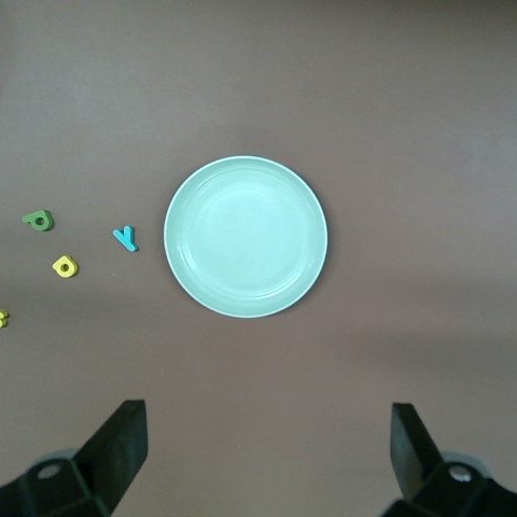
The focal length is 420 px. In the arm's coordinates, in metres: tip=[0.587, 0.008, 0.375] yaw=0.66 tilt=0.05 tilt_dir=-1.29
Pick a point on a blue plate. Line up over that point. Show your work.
Blue plate: pixel (246, 236)
Going straight down, the gripper lands at: (293, 260)
Offset right in the picture ≈ -0.059 m
Offset up in the picture ≈ 0.031 m
Picture right, in the arm's axes = (cos(yaw), sin(yaw)) = (cos(0.66), sin(0.66)) = (0.790, 0.613)
Picture up, in the arm's axes = (-sin(yaw), cos(yaw)) = (-0.613, 0.790)
Move = offset right * picture right + offset up * picture up = -0.059 * (0.790, 0.613) + 0.031 * (-0.613, 0.790) = (-0.066, -0.012) m
Target = tip + move = (0.587, 0.008) + (-0.066, -0.012) = (0.521, -0.004) m
Distance to move = sqrt((-0.066)^2 + (-0.012)^2) = 0.067 m
Lined up before the move (within 0.02 m)? 0.067 >= 0.02, so no
